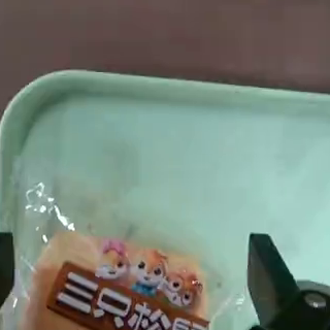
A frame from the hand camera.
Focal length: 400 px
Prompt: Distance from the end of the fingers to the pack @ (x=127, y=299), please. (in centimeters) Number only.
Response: 2.2

